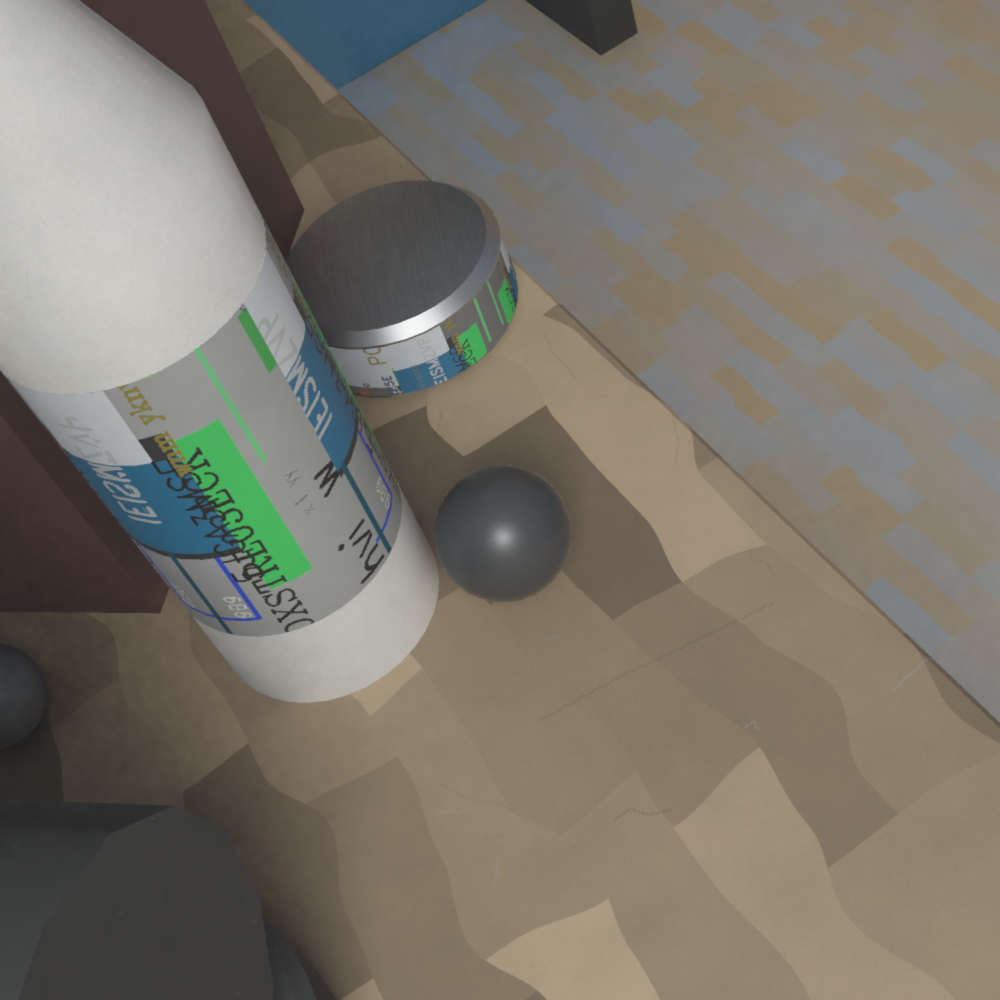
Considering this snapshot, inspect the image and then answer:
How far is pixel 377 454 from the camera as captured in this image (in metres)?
0.429

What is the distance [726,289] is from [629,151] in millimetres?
319

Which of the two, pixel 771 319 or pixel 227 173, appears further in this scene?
pixel 771 319

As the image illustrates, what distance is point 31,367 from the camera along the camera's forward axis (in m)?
0.341

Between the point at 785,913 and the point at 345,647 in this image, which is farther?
the point at 345,647

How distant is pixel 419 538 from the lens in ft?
1.510

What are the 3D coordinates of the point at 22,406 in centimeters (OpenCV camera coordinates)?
(-14.0, -2.7, 42.6)

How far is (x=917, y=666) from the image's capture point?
1.354ft

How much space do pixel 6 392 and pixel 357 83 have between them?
1.961m

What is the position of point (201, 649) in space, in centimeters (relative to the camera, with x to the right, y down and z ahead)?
(-9.9, 5.0, 48.3)

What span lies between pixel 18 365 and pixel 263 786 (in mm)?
162

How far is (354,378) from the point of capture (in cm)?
52.2

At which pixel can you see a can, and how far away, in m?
(406, 285), 0.513 m

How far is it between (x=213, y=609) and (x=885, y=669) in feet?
0.636

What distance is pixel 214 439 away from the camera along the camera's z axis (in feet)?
1.193

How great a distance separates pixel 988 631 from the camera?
1.433m

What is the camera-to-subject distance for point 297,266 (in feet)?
1.754

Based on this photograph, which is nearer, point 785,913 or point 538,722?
point 785,913
